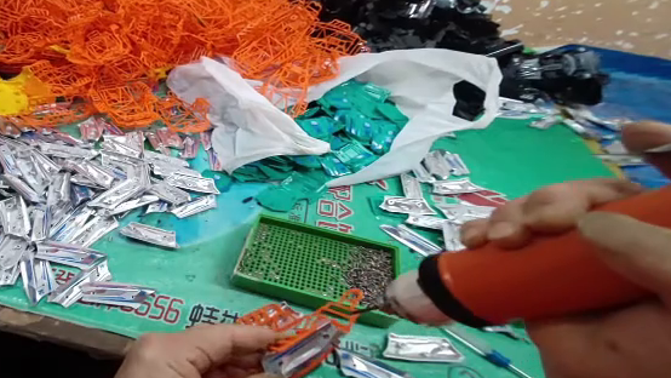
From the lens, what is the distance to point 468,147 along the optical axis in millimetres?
656

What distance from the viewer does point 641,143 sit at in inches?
7.18

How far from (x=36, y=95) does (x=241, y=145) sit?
0.314 meters

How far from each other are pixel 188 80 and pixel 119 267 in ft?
1.206

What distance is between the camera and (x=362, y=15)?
682mm

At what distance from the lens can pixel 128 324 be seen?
0.288 metres

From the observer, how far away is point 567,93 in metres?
0.831

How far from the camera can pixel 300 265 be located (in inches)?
14.87

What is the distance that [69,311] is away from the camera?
0.275m

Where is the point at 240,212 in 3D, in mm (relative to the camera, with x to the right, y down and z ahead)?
(-103, 35, 416)

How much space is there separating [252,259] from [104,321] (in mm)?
144

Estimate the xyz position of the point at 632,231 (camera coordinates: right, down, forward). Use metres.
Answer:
(0.080, 0.015, 0.151)

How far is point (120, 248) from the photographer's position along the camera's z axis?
13.16 inches

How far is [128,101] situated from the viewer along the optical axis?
1.584ft

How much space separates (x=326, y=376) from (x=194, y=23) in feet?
1.958

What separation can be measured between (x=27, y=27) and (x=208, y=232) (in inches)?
19.24

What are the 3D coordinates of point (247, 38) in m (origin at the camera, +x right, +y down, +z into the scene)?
(-0.115, -0.273, 0.498)
